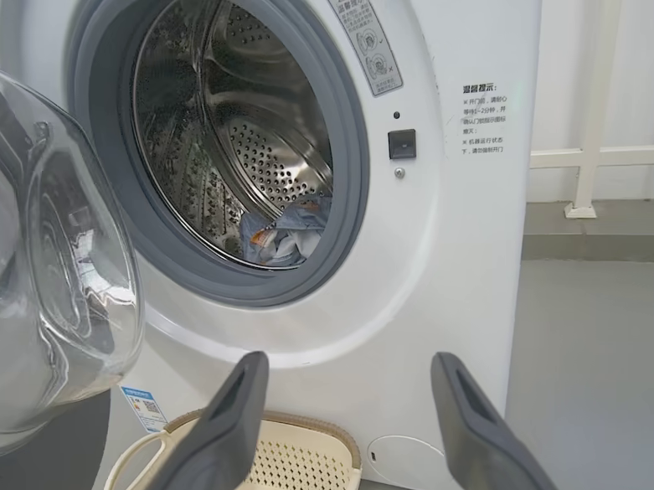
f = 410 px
Tell me how long the printed notice @ (483, 119) is, end to end. Answer in m. Digits only.
0.045
How much jaw opening does the printed notice @ (483, 119) require? Answer in m. Digits only.
0.029
closest to cam between the white railing and the washing machine?
washing machine
